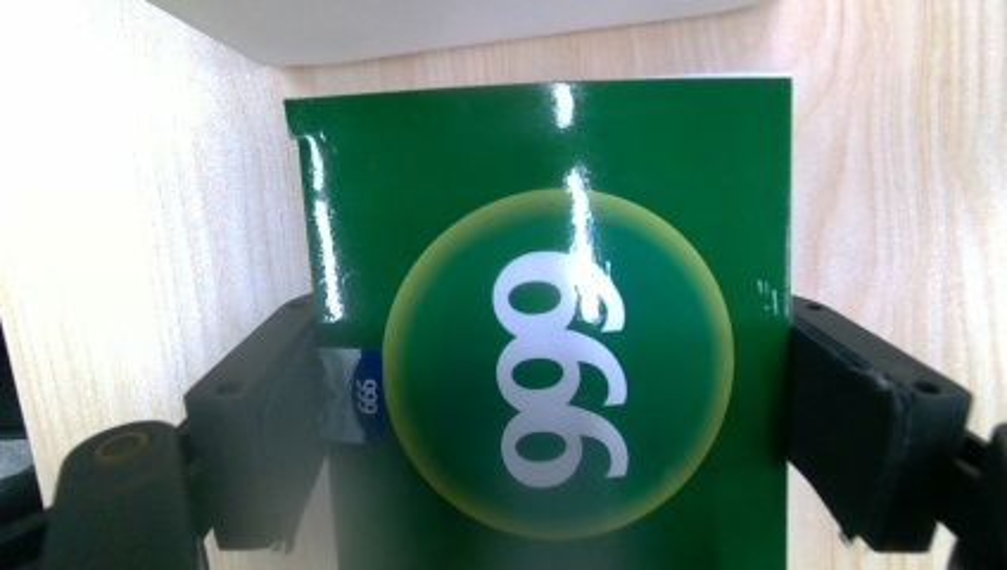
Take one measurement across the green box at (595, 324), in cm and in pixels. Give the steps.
Real span ≈ 7.3 cm
Edge pixels: (319, 324), (787, 324)
Span in the image = 787 − 319 = 468 px
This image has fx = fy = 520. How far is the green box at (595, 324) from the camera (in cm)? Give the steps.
Distance from the camera = focal length × real span ÷ span in the image = 520 × 7.3 ÷ 468 = 8.1 cm
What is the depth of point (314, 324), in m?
0.082
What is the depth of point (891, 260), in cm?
15.2
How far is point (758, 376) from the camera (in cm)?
8.0
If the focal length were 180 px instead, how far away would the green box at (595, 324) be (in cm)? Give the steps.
Distance from the camera = focal length × real span ÷ span in the image = 180 × 7.3 ÷ 468 = 2.8 cm
